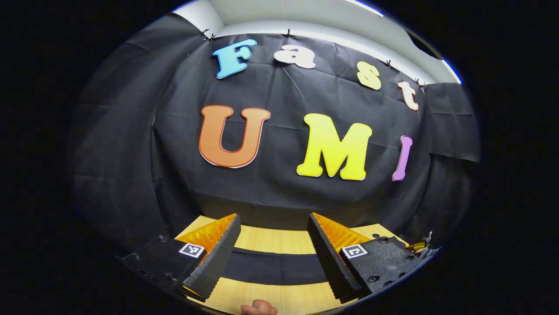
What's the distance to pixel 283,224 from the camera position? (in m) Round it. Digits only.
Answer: 0.58
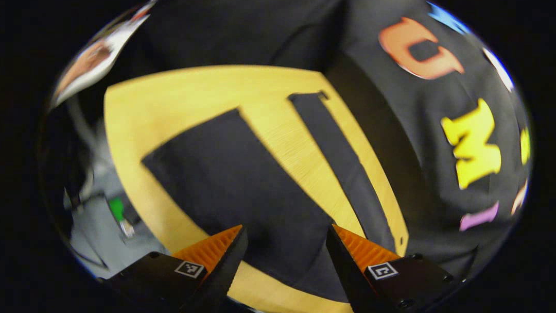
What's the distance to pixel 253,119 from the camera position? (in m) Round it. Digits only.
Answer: 0.27
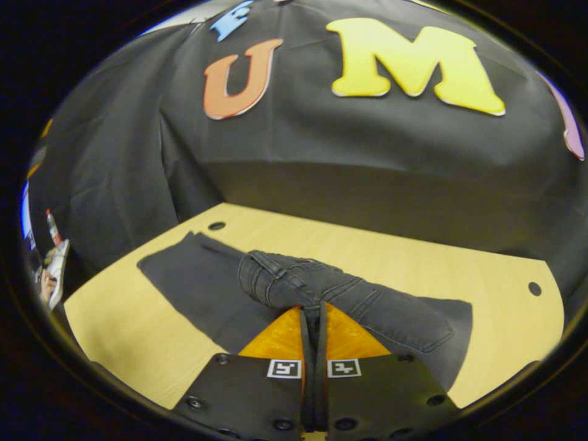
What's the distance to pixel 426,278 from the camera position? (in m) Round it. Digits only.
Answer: 0.31
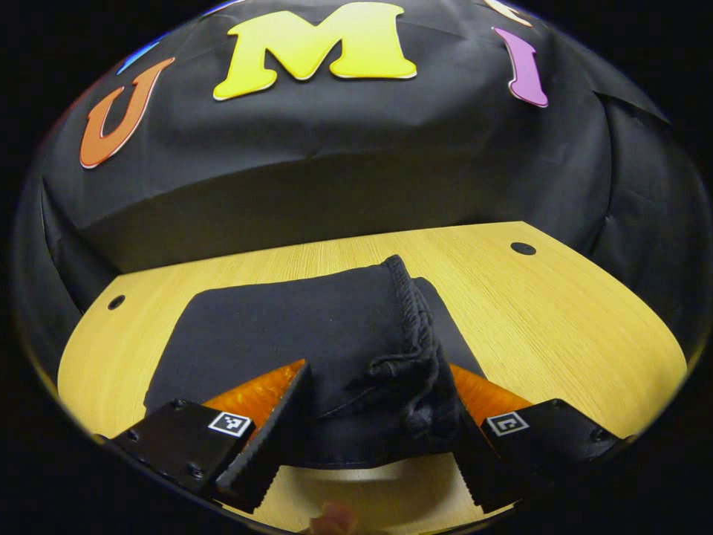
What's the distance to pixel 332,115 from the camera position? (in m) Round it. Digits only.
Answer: 0.30
